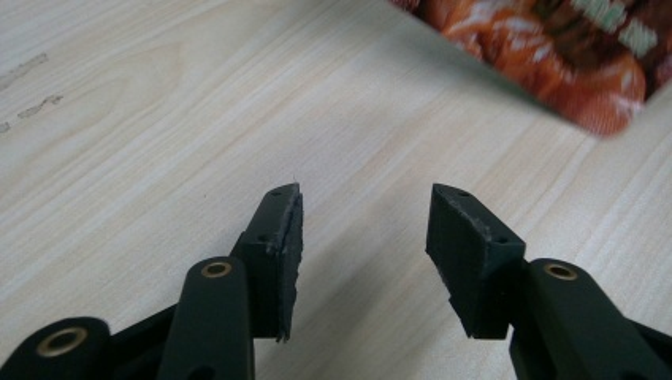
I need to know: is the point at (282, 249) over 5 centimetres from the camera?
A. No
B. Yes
B.
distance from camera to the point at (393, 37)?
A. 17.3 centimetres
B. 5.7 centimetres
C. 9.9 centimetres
A.
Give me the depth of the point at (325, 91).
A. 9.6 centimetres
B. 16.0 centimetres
B.
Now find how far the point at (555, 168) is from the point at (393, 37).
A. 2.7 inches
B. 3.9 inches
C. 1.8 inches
B.
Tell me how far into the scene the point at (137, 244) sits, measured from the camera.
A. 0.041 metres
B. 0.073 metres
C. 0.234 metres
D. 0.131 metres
D.
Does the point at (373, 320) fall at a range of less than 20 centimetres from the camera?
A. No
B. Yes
B.
